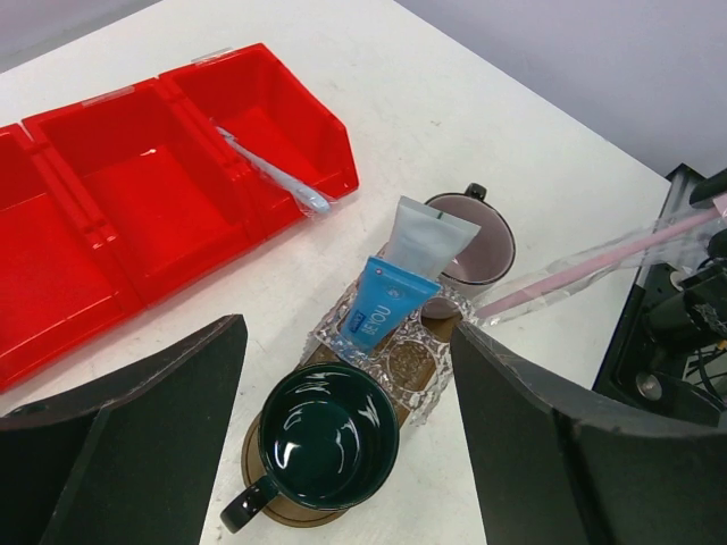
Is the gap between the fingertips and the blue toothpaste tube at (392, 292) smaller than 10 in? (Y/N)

Y

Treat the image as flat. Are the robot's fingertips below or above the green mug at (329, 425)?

Above

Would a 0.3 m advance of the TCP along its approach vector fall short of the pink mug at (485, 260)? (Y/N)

N

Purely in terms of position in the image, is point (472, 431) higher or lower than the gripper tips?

Lower

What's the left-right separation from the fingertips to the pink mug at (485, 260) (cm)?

Right by 11 cm

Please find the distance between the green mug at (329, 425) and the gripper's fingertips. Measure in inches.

9 in

